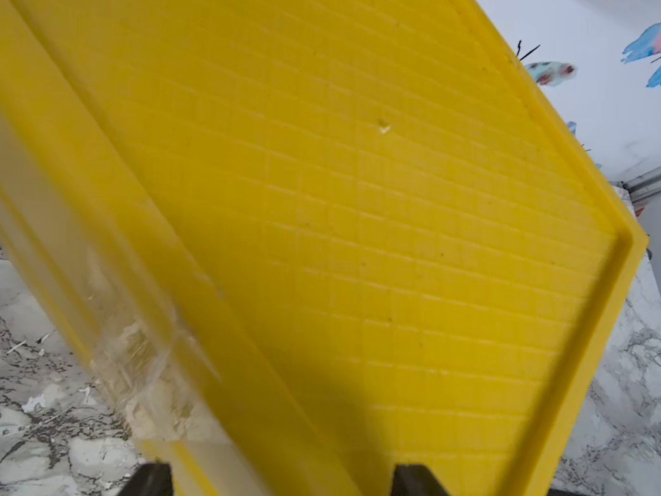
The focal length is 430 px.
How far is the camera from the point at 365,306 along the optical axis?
0.377ft

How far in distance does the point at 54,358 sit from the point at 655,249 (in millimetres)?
842

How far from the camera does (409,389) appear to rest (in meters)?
0.11

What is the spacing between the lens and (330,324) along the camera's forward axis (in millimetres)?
108

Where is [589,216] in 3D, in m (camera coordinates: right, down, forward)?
(0.101, -0.012, 0.184)

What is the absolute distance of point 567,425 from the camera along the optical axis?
0.14 metres

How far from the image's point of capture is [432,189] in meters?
0.14

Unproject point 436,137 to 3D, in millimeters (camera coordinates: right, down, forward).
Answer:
(35, -36, 152)

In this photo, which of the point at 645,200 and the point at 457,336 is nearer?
the point at 457,336

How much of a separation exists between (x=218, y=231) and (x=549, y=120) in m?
0.15

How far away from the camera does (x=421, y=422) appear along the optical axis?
11.2cm

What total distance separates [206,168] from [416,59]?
0.10 m

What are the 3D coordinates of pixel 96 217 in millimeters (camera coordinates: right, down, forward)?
(-47, -6, 79)

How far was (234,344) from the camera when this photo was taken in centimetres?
8.3

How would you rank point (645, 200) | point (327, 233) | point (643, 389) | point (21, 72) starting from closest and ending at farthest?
point (21, 72) < point (327, 233) < point (643, 389) < point (645, 200)

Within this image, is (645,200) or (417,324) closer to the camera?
(417,324)

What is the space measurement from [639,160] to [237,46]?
2.489 ft

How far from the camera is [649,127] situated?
633 millimetres

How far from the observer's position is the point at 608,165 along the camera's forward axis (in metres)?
0.70

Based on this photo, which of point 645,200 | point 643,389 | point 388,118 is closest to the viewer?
point 388,118

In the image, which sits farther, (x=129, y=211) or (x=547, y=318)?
(x=547, y=318)

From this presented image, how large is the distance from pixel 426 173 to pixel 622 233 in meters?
0.10

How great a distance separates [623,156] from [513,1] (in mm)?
362
